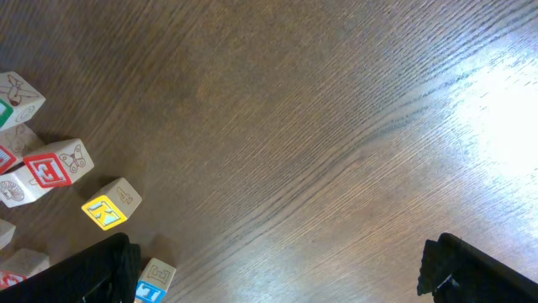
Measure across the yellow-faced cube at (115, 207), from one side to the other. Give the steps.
Real size ≈ 3.4 cm
Edges: (99, 190), (126, 218)
Size in pixels = √((126 − 99)² + (218 − 190)²) = 39 px
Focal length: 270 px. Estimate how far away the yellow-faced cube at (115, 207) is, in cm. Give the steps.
Distance from the camera = focal length × real size ÷ size in pixels = 270 × 3.4 ÷ 39 = 23.5 cm
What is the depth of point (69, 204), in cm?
27.5
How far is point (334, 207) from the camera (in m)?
0.261
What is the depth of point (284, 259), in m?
0.293
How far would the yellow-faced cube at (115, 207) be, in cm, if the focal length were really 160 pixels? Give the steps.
Distance from the camera = focal length × real size ÷ size in pixels = 160 × 3.4 ÷ 39 = 13.9 cm
